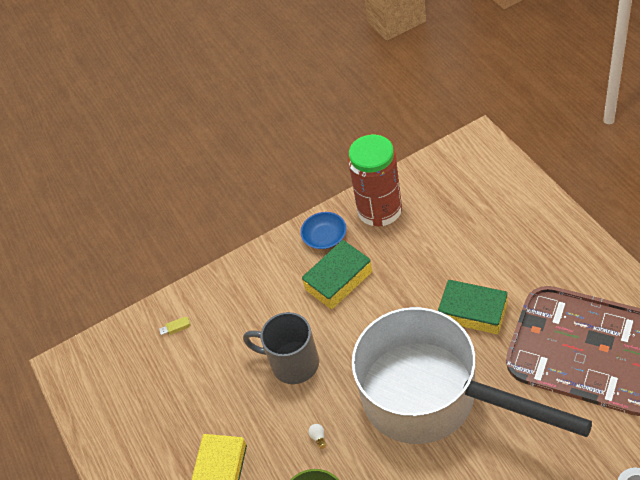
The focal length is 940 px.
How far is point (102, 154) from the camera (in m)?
2.685
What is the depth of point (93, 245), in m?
2.483
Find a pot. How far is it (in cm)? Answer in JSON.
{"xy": [430, 376], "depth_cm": 137.6}
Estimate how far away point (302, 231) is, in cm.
155.8
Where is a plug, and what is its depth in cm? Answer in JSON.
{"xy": [175, 326], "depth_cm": 148.8}
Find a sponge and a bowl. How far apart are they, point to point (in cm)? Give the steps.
Sponge: pixel (337, 274), depth ≈ 147.2 cm
Bowl: pixel (323, 230), depth ≈ 156.9 cm
Offset across the image ≈ 7.3 cm
Depth offset = 156.9 - 147.2 = 9.7 cm
Total distance = √(offset across the image² + depth offset²) = √(7.3² + 9.7²) = 12.1 cm
